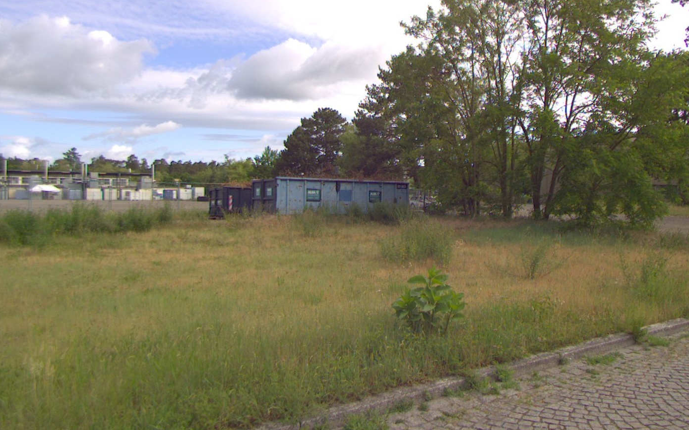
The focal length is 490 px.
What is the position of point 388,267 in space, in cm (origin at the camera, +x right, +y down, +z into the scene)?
(83, 94, 918)

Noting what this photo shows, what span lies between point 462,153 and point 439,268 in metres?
10.6

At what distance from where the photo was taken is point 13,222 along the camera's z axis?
12472 mm

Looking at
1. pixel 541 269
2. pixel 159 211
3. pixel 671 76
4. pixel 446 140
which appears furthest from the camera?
pixel 446 140

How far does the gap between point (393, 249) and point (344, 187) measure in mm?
10217

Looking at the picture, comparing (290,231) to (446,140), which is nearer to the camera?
(290,231)

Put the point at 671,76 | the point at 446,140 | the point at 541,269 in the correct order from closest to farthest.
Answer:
1. the point at 541,269
2. the point at 671,76
3. the point at 446,140

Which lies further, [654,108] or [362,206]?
[362,206]

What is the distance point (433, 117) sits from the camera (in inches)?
677

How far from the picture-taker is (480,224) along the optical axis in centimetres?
1499

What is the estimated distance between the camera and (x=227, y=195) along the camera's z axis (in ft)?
83.1

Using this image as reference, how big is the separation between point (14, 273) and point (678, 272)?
10989mm

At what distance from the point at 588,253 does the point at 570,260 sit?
1371 mm

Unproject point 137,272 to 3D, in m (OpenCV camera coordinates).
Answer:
(-3.59, 0.94, 8.81)

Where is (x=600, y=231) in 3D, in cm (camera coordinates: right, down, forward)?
(719, 45, 1327)

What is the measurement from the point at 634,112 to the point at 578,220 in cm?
340

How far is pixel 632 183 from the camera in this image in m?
13.0

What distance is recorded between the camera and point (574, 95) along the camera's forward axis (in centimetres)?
1738

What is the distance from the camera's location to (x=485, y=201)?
1789 cm

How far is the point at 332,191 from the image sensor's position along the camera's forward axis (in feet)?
66.3

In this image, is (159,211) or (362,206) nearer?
(159,211)

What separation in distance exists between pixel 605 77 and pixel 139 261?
497 inches

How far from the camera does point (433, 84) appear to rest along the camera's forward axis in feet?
62.3
